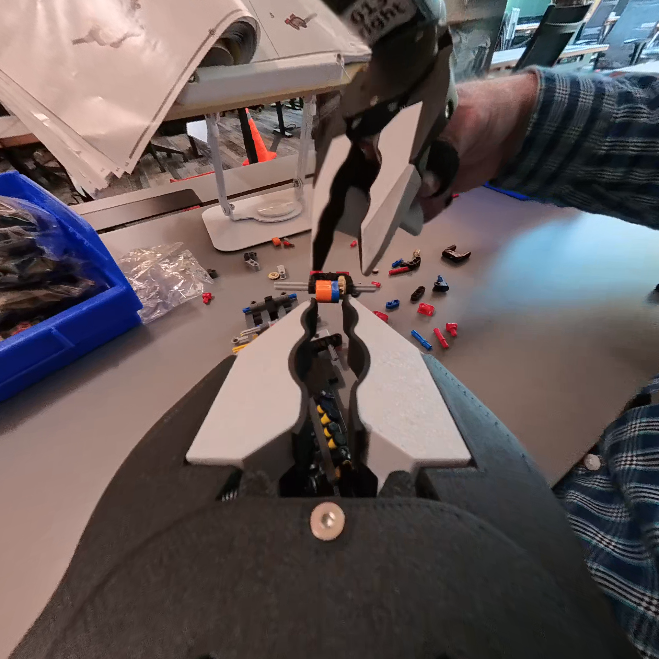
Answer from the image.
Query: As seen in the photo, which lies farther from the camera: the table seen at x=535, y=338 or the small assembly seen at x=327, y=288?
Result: That's the table.
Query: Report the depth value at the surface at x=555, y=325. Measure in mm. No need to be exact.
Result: 256mm.
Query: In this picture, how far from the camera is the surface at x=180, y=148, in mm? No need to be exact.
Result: 3693mm or so.
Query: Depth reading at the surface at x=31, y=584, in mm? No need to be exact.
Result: Approximately 151mm.
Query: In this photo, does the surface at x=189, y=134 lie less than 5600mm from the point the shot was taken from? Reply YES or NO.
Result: YES
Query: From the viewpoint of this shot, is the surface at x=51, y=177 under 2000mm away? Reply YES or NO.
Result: NO
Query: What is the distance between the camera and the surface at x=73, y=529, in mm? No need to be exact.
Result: Approximately 168mm.
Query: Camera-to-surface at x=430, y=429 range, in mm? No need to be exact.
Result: Its depth is about 69mm.
